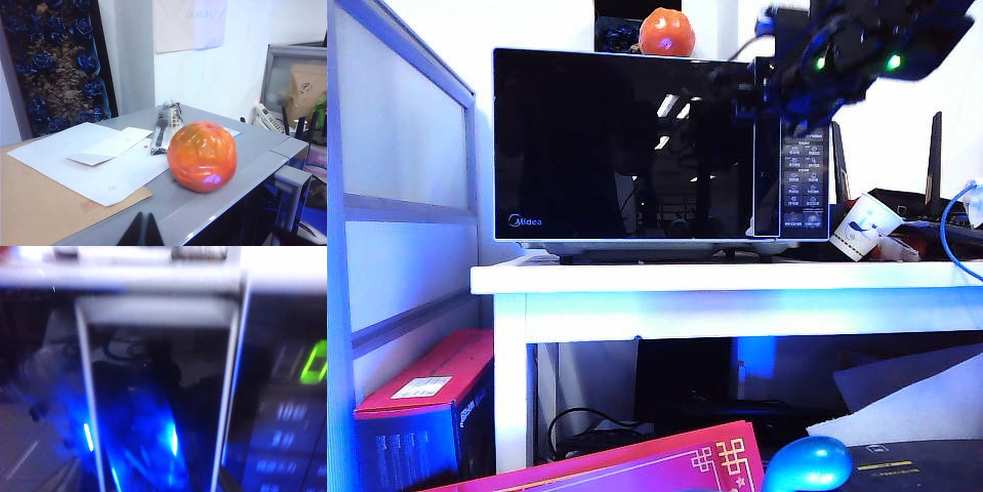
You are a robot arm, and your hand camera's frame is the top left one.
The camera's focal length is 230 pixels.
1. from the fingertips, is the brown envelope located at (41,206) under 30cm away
yes
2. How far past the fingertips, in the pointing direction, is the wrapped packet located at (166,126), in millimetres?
Close to 305mm.
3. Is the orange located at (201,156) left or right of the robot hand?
My answer: right.
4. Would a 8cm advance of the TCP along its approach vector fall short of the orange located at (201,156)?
yes
